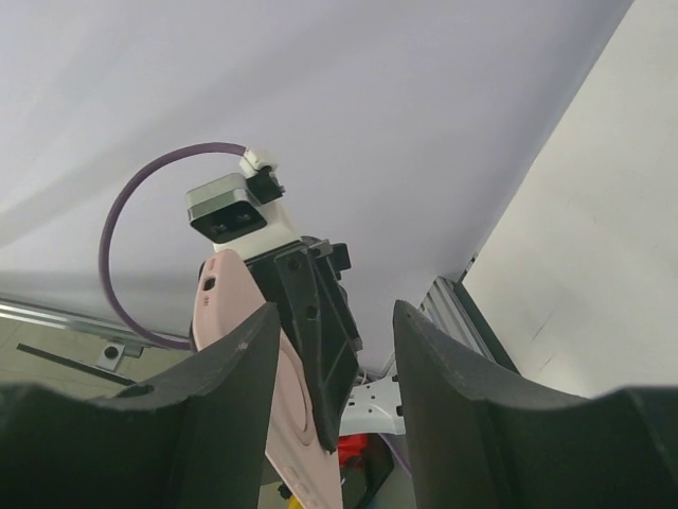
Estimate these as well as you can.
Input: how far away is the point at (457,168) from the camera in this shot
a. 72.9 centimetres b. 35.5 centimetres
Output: a.
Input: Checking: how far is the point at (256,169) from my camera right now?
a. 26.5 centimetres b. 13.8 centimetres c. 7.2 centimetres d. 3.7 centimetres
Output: a.
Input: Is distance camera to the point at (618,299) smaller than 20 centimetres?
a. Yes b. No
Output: b.
